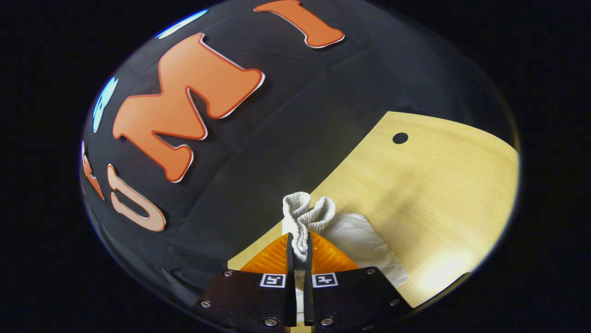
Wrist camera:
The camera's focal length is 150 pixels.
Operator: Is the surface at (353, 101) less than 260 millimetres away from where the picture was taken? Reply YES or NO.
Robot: NO
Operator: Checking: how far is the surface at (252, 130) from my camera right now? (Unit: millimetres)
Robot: 305 millimetres
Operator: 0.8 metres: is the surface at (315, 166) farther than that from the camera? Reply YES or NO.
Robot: NO
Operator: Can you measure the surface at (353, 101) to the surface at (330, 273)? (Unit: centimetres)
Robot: 44.5 centimetres
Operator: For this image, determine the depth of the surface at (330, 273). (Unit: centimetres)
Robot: 6.4 centimetres
